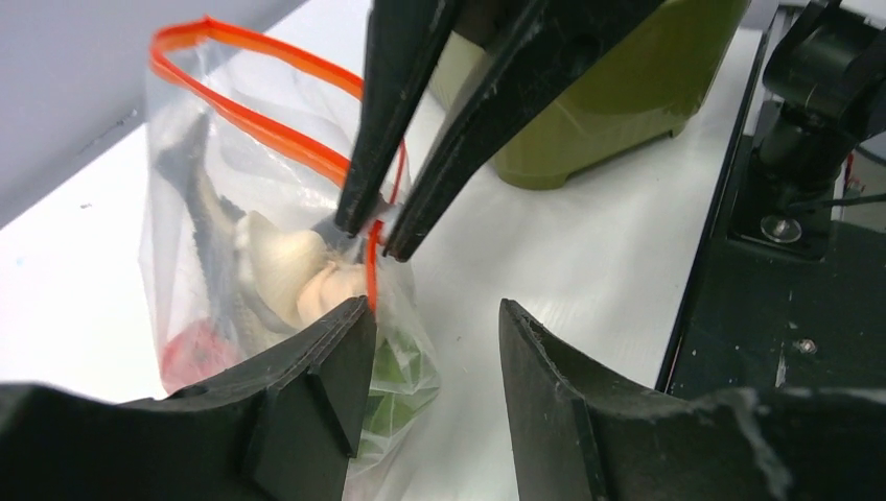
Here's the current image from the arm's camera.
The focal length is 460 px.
Euclidean distance to the olive tub located at 586,136 from fingertips: 297 millimetres
